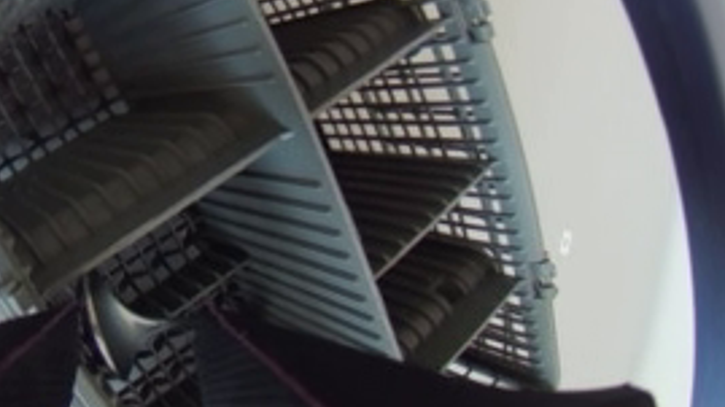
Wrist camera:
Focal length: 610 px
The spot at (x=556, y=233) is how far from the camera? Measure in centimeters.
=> 46.2
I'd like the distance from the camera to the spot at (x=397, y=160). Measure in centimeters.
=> 22.2
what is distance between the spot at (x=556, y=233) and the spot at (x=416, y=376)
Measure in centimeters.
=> 41.9
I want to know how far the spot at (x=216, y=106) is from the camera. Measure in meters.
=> 0.159
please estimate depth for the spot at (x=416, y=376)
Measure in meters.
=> 0.070
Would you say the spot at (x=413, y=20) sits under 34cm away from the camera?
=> Yes.
